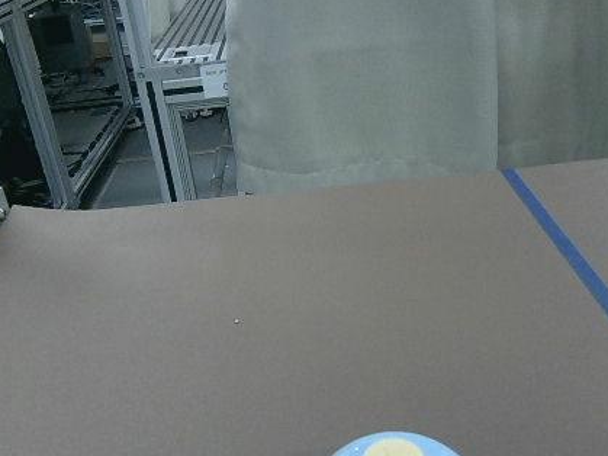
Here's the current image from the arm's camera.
Who's farther from the camera here, the surface at (411, 282) or the surface at (286, 73)?
A. the surface at (286, 73)
B. the surface at (411, 282)

A

Who's farther from the camera here, the surface at (151, 218) or the surface at (553, 67)?
A. the surface at (553, 67)
B. the surface at (151, 218)

A

Who's farther from the camera here, the surface at (572, 83) or the surface at (499, 317)?
A. the surface at (572, 83)
B. the surface at (499, 317)

A

Depth estimate for the surface at (375, 392), please.
A. 192 millimeters
B. 307 millimeters

B

